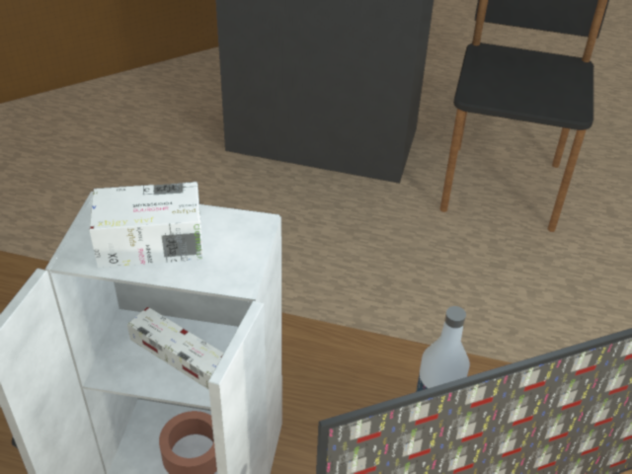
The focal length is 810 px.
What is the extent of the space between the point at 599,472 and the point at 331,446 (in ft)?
1.743

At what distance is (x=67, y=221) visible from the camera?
279.6cm

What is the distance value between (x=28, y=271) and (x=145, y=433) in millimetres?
495

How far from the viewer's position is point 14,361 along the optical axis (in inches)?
38.52

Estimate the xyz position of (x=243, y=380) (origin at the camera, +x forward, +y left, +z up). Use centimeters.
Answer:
(97.3, 8.7, -17.3)

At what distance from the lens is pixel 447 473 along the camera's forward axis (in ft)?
3.354

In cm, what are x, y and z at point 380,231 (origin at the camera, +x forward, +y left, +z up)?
(280.2, -22.4, 1.9)

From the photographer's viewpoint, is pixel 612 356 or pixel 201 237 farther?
pixel 201 237

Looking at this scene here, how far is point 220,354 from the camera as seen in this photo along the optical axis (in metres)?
1.172

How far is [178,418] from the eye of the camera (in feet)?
4.464

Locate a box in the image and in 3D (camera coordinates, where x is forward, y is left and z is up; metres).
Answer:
[175,346], at (1.181, 0.206, -0.160)

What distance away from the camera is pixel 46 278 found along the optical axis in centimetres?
101.0

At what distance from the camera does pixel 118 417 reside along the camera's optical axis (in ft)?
4.421

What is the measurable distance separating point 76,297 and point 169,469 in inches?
14.98

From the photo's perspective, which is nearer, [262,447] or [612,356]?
[612,356]

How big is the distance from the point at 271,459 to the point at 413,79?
1681 mm

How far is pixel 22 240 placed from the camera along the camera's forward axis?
272.1 centimetres

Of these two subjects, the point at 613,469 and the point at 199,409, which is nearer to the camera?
the point at 613,469
